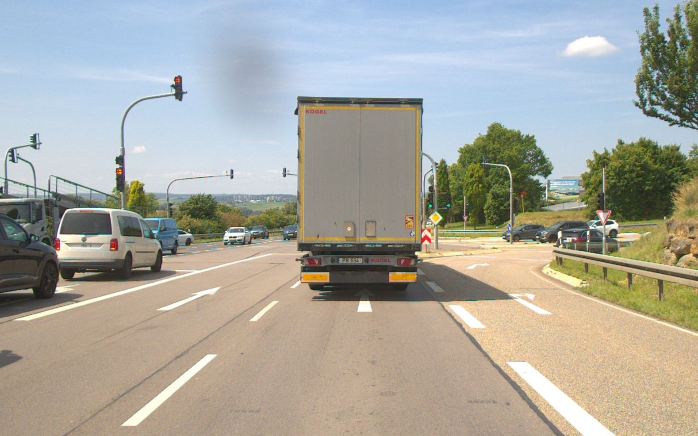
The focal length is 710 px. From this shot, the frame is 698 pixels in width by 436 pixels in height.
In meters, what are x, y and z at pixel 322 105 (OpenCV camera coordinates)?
(-0.53, -2.12, 14.21)

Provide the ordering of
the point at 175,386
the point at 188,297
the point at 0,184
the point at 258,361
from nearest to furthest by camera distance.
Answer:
the point at 175,386 → the point at 258,361 → the point at 188,297 → the point at 0,184

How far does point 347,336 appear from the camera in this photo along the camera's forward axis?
998cm

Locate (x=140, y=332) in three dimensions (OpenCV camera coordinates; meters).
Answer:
(-2.96, 1.56, 10.30)

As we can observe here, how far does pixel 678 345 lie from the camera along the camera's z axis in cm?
939

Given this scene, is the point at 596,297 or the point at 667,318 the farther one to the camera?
the point at 596,297

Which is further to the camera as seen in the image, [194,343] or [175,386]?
[194,343]

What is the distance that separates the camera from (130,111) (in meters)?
27.5

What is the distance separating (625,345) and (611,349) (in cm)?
41

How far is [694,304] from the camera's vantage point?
14059mm

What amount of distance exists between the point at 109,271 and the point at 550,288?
1176cm

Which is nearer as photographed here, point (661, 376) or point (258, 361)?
point (661, 376)

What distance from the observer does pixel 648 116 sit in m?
19.1

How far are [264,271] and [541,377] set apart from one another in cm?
1703

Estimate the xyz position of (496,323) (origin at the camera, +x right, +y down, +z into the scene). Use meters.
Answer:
(2.36, 1.62, 11.35)

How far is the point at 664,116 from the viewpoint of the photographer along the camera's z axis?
19094 millimetres

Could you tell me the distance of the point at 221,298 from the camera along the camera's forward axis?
1510 centimetres

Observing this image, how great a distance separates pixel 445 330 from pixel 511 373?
3050 millimetres

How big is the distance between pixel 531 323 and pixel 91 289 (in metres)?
10.7

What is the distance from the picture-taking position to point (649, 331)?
35.0 feet

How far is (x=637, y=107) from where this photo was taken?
19202mm

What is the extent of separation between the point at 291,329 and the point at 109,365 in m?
3.33

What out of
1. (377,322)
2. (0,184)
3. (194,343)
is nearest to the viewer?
(194,343)
